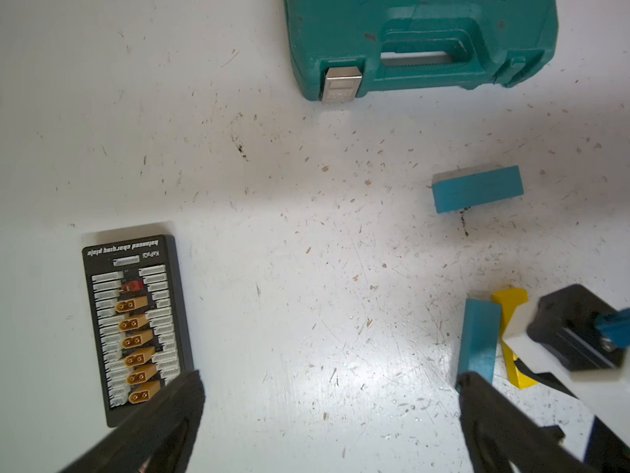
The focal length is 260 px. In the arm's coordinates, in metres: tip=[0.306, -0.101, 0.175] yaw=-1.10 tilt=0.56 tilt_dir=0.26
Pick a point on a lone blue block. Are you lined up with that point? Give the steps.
Lone blue block: at (476, 188)
Going straight down, the gripper lands at: (308, 304)
Gap right in the image ~ 0.169 m
Gap up in the image ~ 0.108 m
Image right, in the arm's axes = (cos(yaw), sin(yaw)) = (cos(-1.10), sin(-1.10)) = (0.454, -0.891)
Image up, in the arm's axes = (-sin(yaw), cos(yaw)) = (0.891, 0.454)
Move = gap right * image right + gap up * image up = 0.169 * (0.454, -0.891) + 0.108 * (0.891, 0.454) = (0.173, -0.102) m
Goal = tip + move = (0.306, -0.101) + (0.173, -0.102) = (0.479, -0.203) m
Length of the move = sqrt(0.173**2 + (-0.102)**2) = 0.201 m
Lined up (within 0.02 m)? 0.201 >= 0.02, so no
